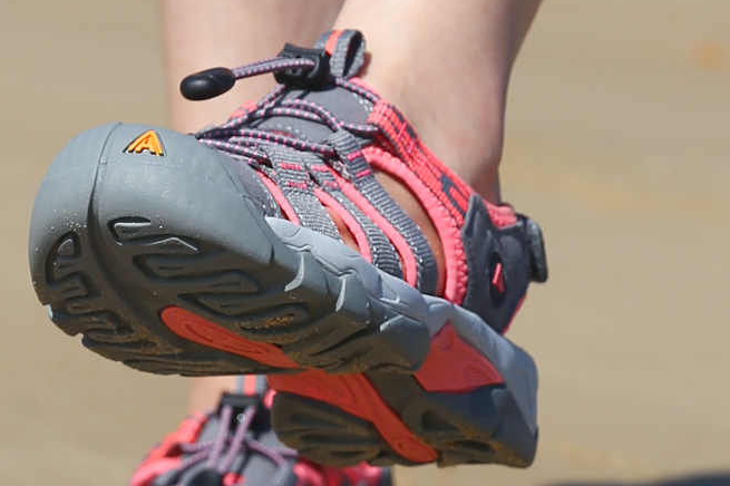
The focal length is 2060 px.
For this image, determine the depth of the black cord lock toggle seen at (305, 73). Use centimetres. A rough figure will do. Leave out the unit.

87

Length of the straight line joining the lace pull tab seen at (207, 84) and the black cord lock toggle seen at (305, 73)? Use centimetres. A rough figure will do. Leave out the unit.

6

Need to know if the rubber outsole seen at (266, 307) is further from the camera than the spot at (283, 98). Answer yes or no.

no

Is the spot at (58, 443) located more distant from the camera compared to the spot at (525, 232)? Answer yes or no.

yes

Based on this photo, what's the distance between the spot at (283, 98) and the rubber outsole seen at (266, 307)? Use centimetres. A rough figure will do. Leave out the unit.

16

